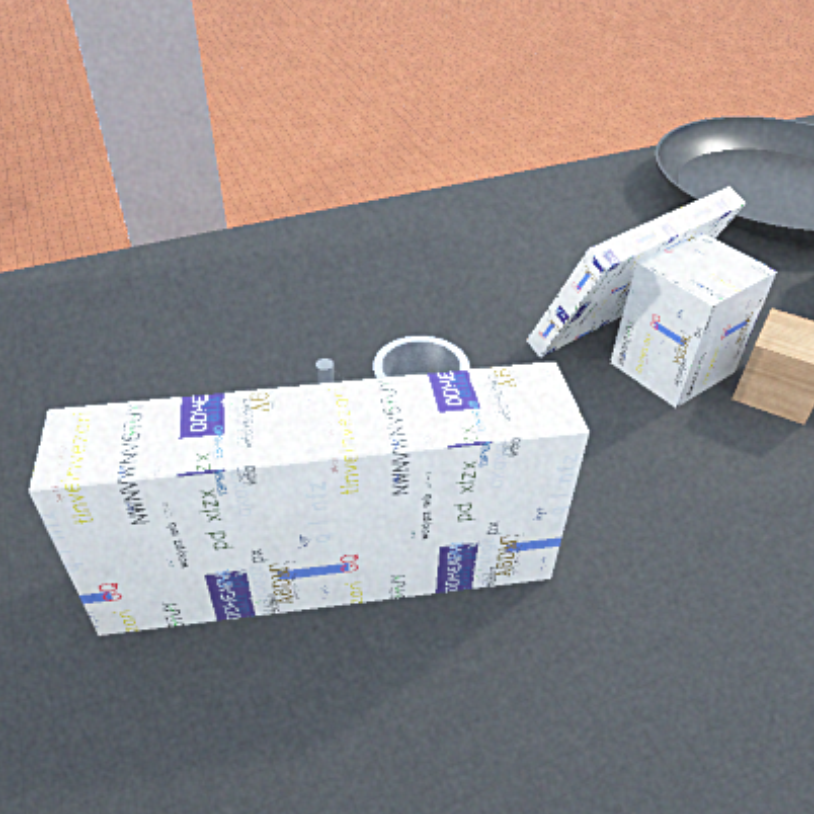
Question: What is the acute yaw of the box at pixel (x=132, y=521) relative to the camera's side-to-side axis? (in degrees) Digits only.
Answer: 10

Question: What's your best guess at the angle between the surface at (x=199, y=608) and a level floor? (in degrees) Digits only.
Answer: 90

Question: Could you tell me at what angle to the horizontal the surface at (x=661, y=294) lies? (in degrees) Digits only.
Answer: 90

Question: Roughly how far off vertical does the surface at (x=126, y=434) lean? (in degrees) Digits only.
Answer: 90

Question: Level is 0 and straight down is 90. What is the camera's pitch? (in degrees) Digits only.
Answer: 43

